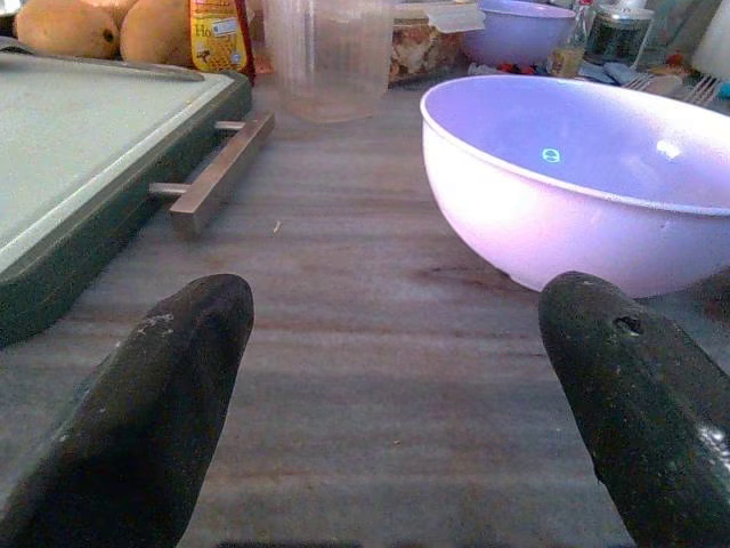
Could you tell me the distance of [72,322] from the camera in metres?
0.157

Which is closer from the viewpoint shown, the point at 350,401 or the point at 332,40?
the point at 350,401

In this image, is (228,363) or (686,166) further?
(686,166)

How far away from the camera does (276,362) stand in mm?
150

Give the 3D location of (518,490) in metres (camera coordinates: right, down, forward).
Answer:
(0.040, 0.058, 0.124)

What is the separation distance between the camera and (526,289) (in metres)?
0.191

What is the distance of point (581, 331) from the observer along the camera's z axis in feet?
0.265

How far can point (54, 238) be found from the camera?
160 mm

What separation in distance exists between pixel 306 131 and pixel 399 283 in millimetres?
169

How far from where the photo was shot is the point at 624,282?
0.499ft

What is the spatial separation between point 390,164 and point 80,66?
0.817ft

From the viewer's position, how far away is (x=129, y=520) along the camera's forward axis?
0.059 m

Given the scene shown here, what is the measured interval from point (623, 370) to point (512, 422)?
7.8cm

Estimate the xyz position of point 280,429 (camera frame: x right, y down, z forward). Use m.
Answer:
(-0.026, 0.044, 0.131)

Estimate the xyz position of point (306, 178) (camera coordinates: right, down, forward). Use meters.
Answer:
(-0.036, -0.054, 0.255)

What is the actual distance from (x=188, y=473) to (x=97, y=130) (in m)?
0.237

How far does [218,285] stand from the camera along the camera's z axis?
0.089 meters

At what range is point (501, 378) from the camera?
0.503 feet

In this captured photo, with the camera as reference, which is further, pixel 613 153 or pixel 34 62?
pixel 34 62

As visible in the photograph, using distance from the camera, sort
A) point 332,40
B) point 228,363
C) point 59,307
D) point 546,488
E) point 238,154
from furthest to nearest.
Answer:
1. point 332,40
2. point 238,154
3. point 59,307
4. point 546,488
5. point 228,363

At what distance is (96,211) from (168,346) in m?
0.140

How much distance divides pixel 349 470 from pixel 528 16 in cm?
46.2

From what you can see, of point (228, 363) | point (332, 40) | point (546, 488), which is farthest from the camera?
point (332, 40)
